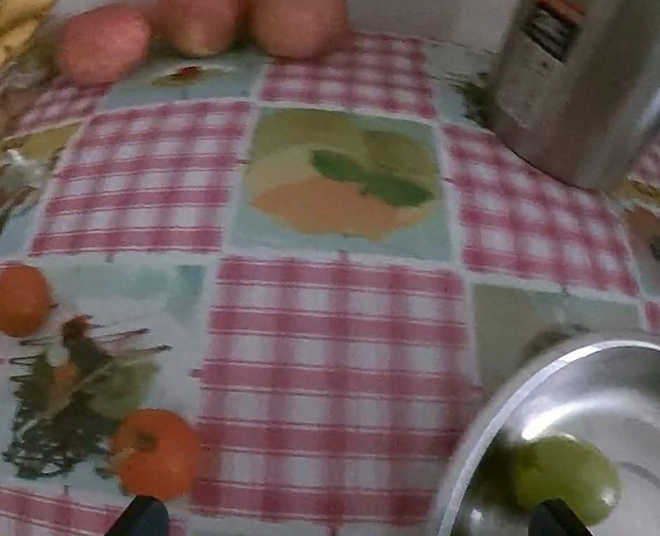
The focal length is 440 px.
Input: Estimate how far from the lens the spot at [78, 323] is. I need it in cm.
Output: Looks like 19.1 cm.
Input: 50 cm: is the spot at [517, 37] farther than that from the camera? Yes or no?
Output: No.
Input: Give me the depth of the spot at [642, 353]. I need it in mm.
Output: 169 mm.
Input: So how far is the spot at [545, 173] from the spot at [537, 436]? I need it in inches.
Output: Best guess: 7.0 in.
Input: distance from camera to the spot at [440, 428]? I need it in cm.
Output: About 17.4 cm from the camera.
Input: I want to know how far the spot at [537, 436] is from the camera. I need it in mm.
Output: 168 mm or so.
